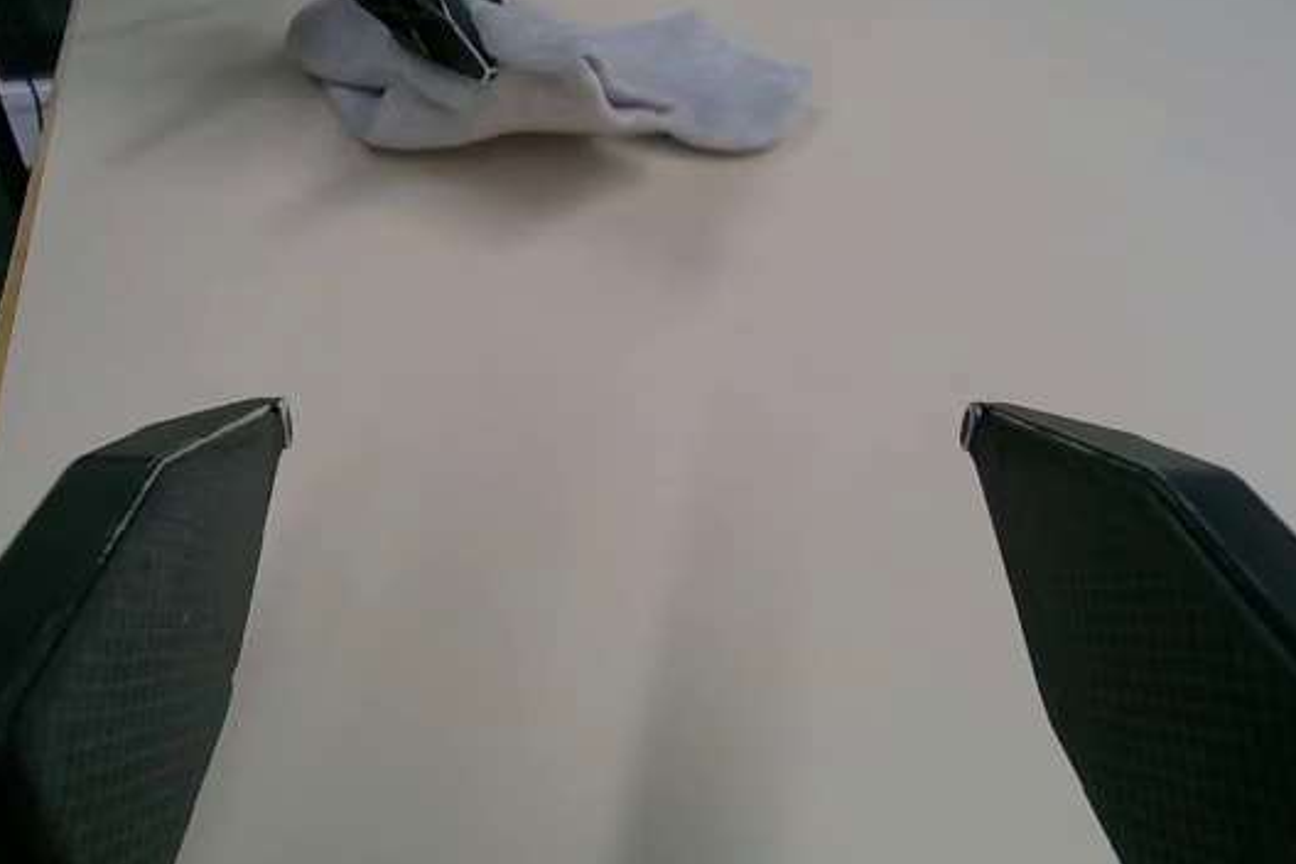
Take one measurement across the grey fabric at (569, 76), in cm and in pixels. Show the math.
Physical size ≈ 17.4 cm
Edges: (307, 69), (807, 84)
Size in pixels = √((807 - 307)² + (84 - 69)²) = 500 px
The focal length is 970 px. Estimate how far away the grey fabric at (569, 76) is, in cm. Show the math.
Distance from the camera = focal length · physical size / size in pixels = 970 · 17.4 / 500 = 33.8 cm
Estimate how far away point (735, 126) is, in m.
0.315
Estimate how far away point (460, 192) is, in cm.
28.3
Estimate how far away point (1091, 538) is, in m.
0.078
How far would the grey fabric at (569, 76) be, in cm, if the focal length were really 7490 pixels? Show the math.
Distance from the camera = focal length · physical size / size in pixels = 7490 · 17.4 / 500 = 260.7 cm
